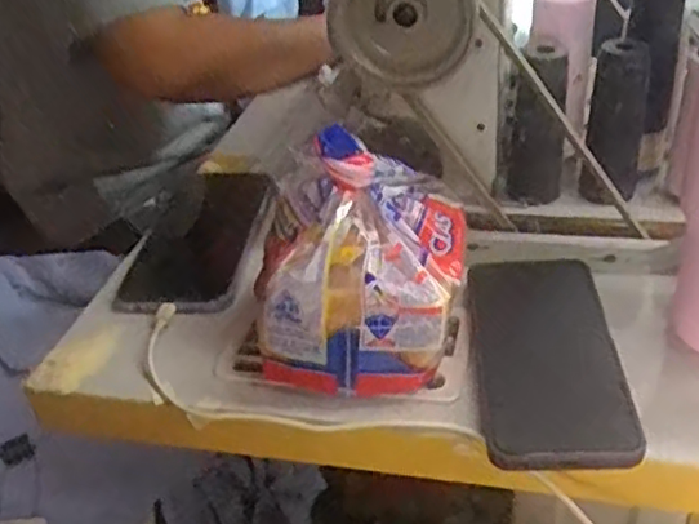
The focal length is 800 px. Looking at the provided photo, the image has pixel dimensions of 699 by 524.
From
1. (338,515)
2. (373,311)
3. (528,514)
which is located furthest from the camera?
(338,515)

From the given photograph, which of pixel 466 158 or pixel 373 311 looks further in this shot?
pixel 466 158

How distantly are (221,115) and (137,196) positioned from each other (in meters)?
0.136

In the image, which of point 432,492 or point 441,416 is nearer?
point 441,416

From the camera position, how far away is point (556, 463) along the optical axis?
400mm

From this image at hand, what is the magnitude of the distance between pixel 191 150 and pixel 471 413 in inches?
23.62

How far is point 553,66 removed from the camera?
1.798ft

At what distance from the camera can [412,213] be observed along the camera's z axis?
455mm

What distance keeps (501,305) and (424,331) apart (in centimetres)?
8.9

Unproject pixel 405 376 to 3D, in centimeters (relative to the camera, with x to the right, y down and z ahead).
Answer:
(3.2, 6.4, 45.2)

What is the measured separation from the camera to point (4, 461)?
0.732 m

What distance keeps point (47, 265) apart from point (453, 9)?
578 mm

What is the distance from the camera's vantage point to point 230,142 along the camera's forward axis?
2.423 ft

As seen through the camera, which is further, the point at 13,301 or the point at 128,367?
the point at 13,301

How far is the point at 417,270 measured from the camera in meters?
0.427

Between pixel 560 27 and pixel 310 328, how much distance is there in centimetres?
31.5

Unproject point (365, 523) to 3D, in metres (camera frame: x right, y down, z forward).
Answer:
(0.023, 0.371, 1.142)

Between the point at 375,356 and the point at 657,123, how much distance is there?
0.289 metres

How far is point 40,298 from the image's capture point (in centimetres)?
89.2

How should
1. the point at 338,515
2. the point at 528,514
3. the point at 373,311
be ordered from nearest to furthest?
the point at 373,311 → the point at 528,514 → the point at 338,515

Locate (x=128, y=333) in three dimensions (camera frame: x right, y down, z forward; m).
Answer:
(-0.142, 0.046, 0.520)

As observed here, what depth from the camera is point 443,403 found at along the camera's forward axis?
44.9 cm

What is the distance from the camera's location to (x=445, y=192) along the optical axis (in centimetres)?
50.0
